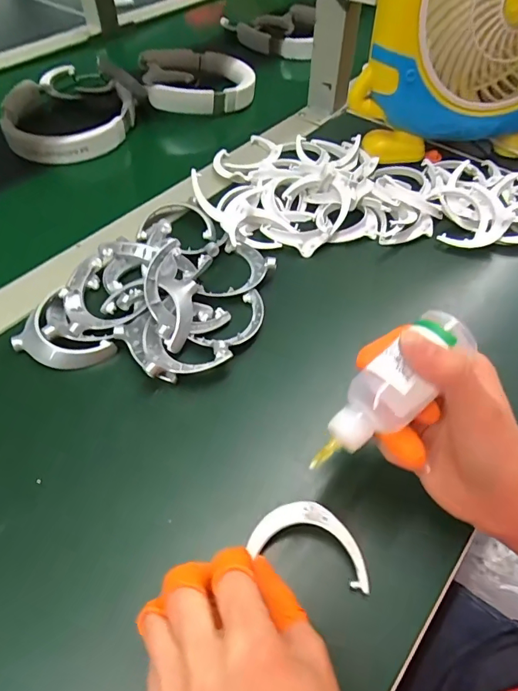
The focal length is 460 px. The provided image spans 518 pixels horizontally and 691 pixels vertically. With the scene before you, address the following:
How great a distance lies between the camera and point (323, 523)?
10.49 inches

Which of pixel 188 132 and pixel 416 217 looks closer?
pixel 416 217

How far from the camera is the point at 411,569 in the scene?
0.888ft

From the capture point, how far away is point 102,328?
35.5 cm

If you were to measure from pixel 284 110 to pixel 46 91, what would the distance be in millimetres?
379

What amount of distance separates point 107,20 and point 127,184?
336mm

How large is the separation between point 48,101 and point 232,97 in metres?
0.241

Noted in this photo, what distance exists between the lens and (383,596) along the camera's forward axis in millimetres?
265

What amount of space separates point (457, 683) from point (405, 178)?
18.32 inches

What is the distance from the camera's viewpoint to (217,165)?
1.608ft

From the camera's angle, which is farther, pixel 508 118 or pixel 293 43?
pixel 293 43

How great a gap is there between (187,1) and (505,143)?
0.657 meters

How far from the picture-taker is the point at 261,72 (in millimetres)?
752

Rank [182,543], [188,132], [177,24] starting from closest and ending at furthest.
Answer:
[182,543], [188,132], [177,24]

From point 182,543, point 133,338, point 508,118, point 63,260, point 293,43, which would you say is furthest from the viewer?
point 293,43

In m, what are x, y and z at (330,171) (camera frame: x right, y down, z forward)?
(0.065, -0.159, 0.423)

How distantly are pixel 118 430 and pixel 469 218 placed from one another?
369 millimetres

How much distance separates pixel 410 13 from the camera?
56.5cm

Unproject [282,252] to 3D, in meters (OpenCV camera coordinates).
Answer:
(0.022, -0.085, 0.420)

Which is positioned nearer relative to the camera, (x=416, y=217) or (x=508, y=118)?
(x=416, y=217)

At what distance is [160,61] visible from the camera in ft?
2.037

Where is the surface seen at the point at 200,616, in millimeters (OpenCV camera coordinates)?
(-25, 116, 197)

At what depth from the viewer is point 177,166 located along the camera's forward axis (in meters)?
0.622
